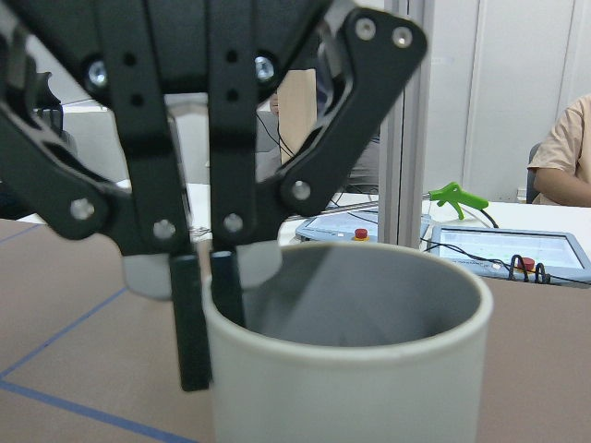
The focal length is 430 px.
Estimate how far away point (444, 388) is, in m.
0.102
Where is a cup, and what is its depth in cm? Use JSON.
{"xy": [362, 362], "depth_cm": 9.4}
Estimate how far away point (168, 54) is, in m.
0.111
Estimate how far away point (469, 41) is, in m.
2.191
